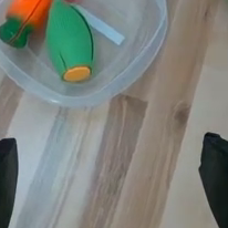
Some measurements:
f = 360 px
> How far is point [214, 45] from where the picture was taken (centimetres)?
40.8 centimetres
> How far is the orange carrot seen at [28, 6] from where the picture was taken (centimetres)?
36.7 centimetres
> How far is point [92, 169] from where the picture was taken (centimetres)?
36.8 centimetres
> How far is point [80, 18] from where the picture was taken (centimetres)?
37.0 centimetres
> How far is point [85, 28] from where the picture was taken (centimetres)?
36.5 centimetres
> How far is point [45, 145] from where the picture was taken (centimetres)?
37.2 centimetres
